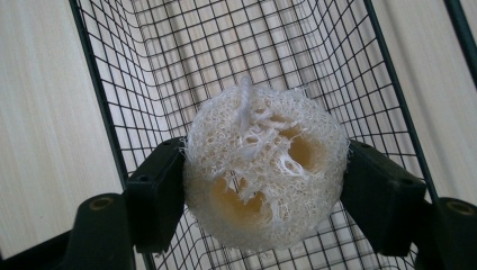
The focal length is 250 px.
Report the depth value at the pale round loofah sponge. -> 2.9 in
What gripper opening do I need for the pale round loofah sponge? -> 2.0 in
